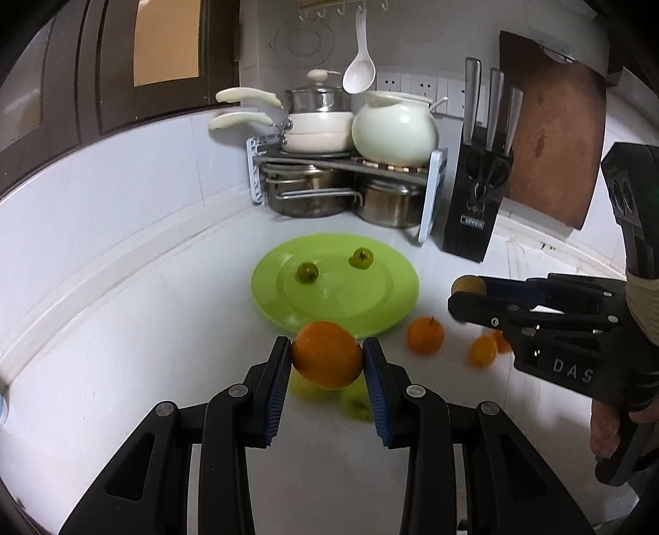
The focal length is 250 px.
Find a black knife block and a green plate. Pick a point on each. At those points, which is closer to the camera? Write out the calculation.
Black knife block: at (473, 214), depth: about 36.1 cm
Green plate: at (370, 312), depth: about 29.1 cm
Depths: 29.1 < 36.1
Closer to the camera: green plate
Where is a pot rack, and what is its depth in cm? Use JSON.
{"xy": [342, 164], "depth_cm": 41.0}
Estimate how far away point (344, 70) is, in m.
0.420
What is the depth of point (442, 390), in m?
0.215
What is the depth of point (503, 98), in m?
0.211
